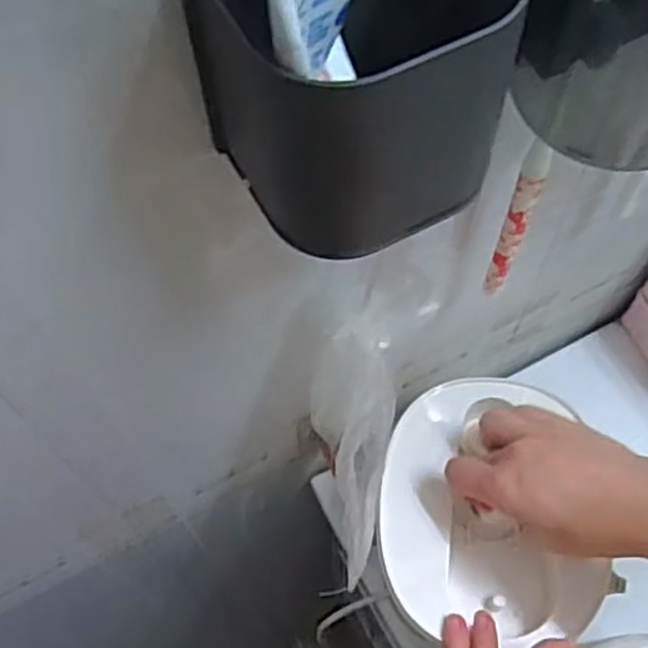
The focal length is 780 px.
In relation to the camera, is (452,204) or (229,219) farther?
(229,219)

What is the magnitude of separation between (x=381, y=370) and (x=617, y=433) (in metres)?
0.34

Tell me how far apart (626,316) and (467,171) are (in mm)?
438

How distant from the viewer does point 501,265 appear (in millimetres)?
405

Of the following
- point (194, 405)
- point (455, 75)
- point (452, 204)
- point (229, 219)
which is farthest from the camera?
point (194, 405)

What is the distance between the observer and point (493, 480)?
42.2 cm

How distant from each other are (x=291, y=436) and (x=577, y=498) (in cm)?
19.7

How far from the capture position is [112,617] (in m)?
1.24

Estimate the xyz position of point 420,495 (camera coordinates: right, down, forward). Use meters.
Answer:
(0.061, 0.109, 0.484)

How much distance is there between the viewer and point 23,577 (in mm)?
476

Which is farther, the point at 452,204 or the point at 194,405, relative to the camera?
the point at 194,405

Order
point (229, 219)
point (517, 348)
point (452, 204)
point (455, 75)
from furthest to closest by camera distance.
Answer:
1. point (517, 348)
2. point (229, 219)
3. point (452, 204)
4. point (455, 75)

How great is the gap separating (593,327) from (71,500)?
42.6 centimetres

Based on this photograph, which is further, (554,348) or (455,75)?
(554,348)

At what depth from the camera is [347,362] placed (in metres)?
0.37

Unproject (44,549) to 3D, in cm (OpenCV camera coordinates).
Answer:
(-16.9, 13.8, 47.0)

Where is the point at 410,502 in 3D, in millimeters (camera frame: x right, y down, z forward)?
(54, 113, 481)

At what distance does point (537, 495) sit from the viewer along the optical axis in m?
0.40

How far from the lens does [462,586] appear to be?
485 mm

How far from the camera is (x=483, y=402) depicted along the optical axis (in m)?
0.51

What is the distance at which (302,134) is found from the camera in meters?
0.21

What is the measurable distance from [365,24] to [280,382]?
8.80 inches

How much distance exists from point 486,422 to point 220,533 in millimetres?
246
